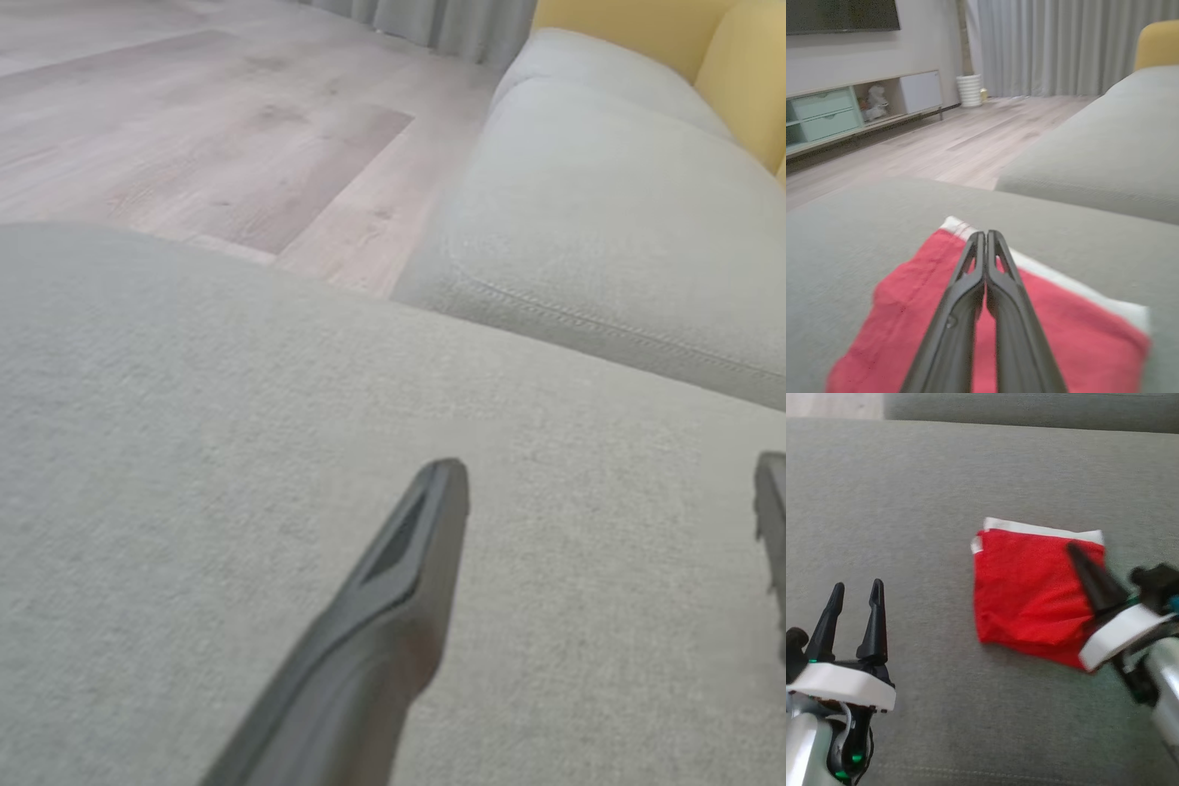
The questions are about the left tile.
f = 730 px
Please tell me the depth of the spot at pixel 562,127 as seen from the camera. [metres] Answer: 1.000 metres.
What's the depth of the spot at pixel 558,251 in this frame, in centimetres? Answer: 62.3 centimetres.
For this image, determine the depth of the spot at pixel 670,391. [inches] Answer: 16.4 inches.
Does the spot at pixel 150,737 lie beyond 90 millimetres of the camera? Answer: Yes.
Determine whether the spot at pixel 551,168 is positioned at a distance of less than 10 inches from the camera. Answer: No.
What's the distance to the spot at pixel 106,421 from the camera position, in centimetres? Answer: 30.5 centimetres.
